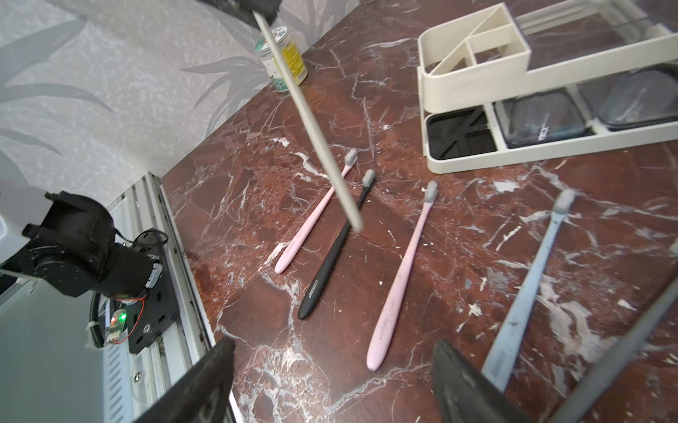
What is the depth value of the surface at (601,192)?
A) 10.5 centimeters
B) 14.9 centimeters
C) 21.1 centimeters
C) 21.1 centimeters
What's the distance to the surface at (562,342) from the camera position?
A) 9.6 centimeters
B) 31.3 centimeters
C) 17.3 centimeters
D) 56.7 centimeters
C) 17.3 centimeters
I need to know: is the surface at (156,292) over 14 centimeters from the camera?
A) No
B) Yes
B) Yes
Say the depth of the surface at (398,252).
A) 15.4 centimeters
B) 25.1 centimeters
B) 25.1 centimeters
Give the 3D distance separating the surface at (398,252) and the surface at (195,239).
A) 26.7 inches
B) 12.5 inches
B) 12.5 inches
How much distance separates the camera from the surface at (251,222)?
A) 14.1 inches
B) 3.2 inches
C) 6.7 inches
A) 14.1 inches
